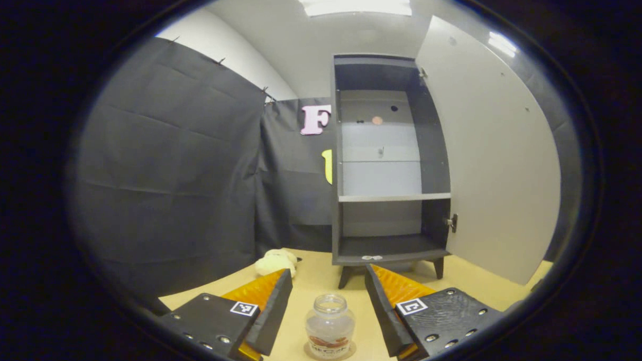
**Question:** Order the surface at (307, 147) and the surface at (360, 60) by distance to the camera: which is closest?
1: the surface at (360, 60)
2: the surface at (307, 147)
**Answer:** 1

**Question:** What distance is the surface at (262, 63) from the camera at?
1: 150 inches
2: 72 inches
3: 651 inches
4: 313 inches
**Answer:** 2

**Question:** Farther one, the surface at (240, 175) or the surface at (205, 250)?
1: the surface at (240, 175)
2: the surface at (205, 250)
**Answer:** 1

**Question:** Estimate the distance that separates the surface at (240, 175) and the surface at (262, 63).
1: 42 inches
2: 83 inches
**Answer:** 2

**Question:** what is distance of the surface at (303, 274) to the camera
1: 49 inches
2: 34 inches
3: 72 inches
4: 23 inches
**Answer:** 4

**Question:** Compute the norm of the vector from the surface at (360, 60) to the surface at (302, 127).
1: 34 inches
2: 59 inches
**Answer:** 1

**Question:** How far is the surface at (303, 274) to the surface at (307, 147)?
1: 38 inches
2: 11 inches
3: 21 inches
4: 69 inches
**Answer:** 1

